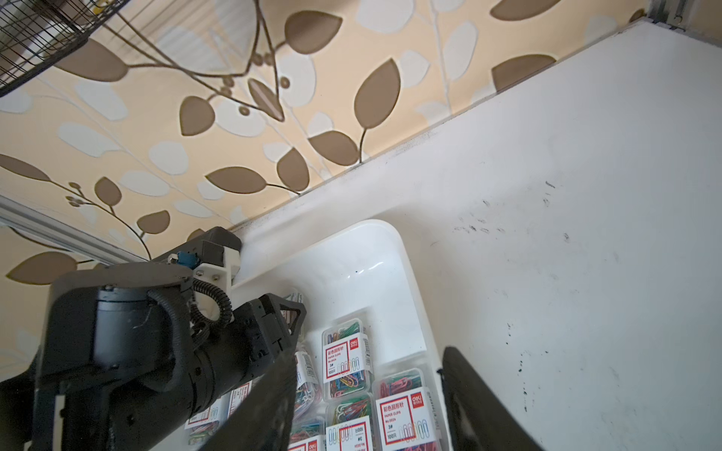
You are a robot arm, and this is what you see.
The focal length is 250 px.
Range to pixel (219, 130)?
It's 18.1 in away.
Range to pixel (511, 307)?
It's 9.9 in away.
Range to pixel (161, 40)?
It's 14.1 in away.
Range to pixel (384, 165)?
It's 18.4 in away.
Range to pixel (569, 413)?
It's 7.7 in away.
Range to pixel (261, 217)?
It's 23.1 in away.
